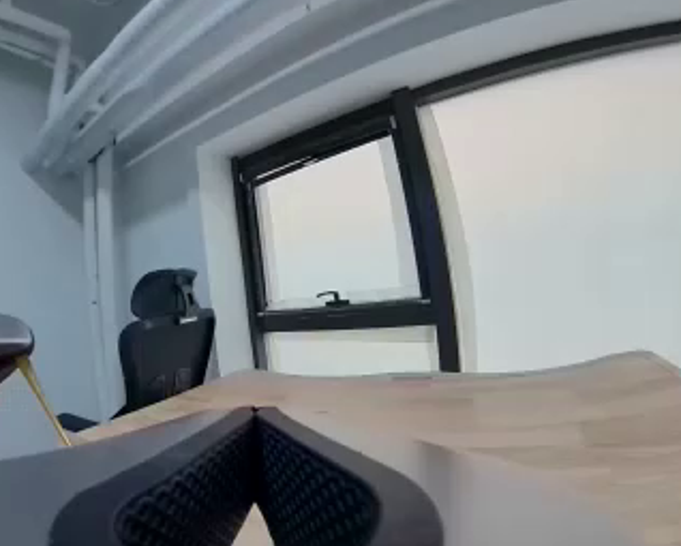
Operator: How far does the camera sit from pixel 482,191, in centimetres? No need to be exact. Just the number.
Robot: 119
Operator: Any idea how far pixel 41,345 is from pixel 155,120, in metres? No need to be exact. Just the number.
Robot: 1.37
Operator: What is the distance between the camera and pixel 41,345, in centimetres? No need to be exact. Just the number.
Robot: 125
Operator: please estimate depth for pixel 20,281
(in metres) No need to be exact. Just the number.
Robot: 1.18
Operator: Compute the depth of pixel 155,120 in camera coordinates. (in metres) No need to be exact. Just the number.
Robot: 1.36
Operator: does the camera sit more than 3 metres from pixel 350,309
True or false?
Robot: false
